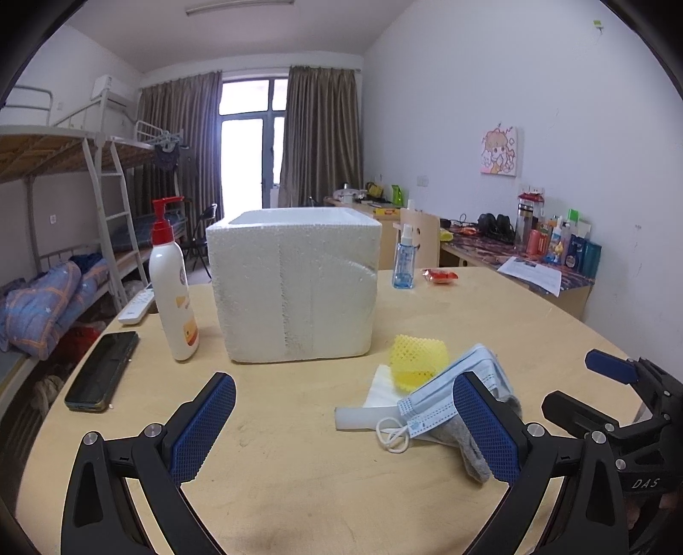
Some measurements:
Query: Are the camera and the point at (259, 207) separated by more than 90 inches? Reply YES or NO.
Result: YES
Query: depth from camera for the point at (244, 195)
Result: 340.2 centimetres
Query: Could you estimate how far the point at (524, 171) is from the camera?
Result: 103.0 centimetres
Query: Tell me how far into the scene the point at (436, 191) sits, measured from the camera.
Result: 188.0 centimetres
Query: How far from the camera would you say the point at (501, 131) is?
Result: 109.2 centimetres
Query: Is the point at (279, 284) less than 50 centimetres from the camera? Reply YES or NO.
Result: YES
